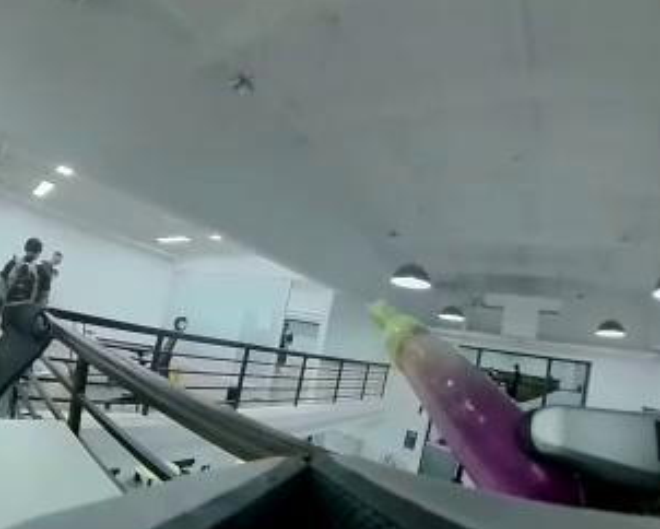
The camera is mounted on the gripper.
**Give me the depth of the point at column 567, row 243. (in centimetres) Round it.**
It's about 487 centimetres away.

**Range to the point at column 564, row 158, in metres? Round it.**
I'd say 3.33 metres.

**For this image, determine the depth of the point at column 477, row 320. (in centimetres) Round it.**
Around 705 centimetres.

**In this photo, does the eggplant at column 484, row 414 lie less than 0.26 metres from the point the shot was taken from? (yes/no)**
Yes

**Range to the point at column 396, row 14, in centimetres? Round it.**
The point at column 396, row 14 sits about 232 centimetres away.

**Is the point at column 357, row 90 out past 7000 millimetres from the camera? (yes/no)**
No

